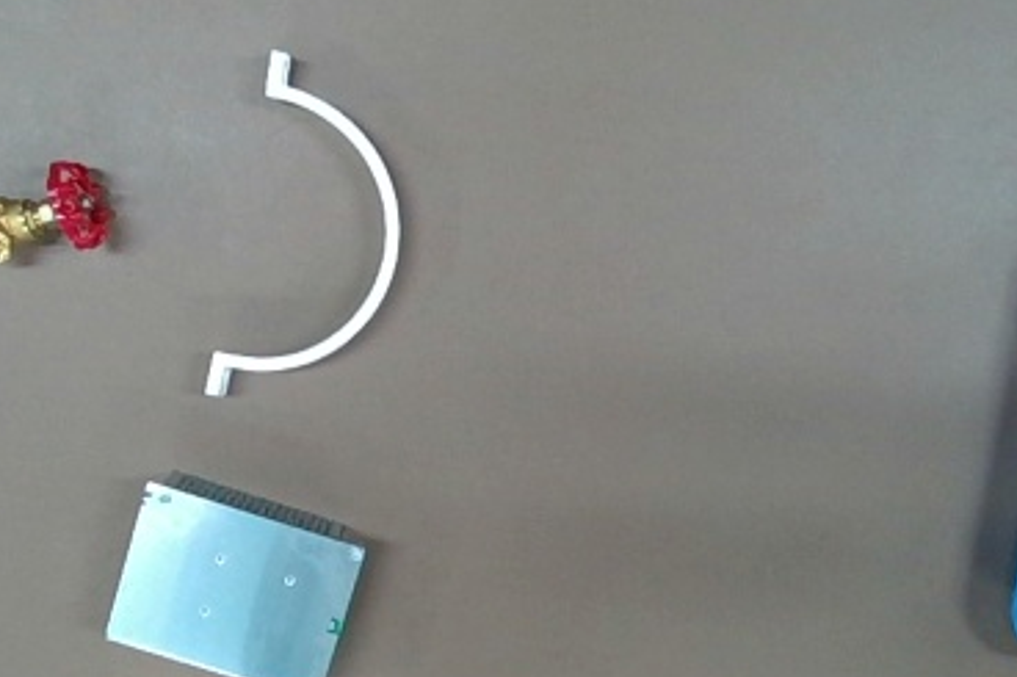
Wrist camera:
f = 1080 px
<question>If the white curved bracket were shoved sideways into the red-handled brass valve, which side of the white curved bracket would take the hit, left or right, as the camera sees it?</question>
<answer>left</answer>
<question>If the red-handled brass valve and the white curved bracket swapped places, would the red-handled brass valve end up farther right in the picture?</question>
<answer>yes</answer>
